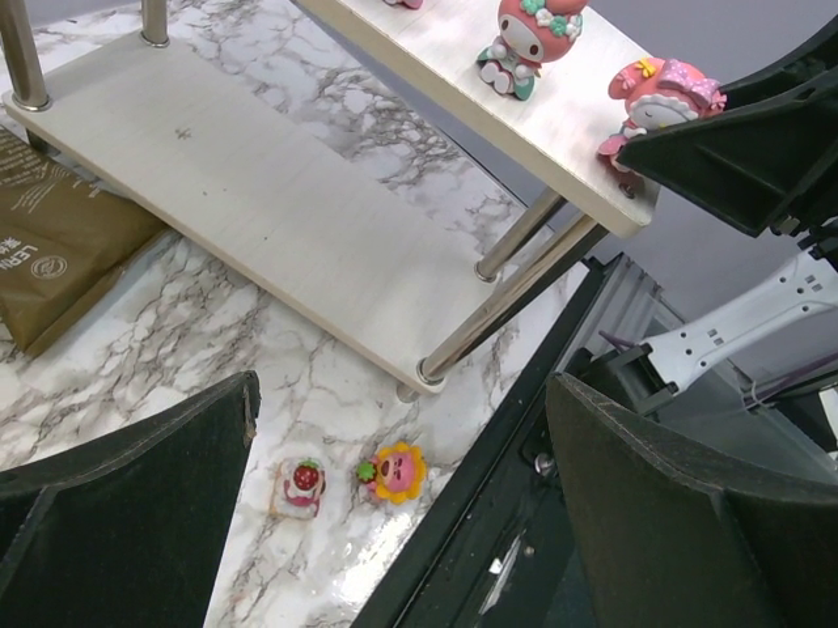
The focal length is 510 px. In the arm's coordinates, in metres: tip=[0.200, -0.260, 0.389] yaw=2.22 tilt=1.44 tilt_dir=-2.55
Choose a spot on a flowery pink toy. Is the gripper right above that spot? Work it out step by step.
Flowery pink toy: at (540, 29)
Going straight down, the gripper lands at: (248, 550)
Gap right in the image ≈ 0.059 m
Gap up in the image ≈ 0.192 m
Image right, in the arm's axes = (cos(yaw), sin(yaw)) = (cos(2.22), sin(2.22)) = (-0.605, 0.797)
Image up, in the arm's axes = (-sin(yaw), cos(yaw)) = (-0.797, -0.605)
Move = gap right × image right + gap up × image up = 0.059 × (-0.605, 0.797) + 0.192 × (-0.797, -0.605) = (-0.189, -0.069) m
Goal = tip + move = (0.200, -0.260) + (-0.189, -0.069) = (0.011, -0.329) m
Length of the move = √((-0.189)² + (-0.069)²) = 0.201 m
Lined up (within 0.02 m)? 0.201 ≥ 0.02, so no
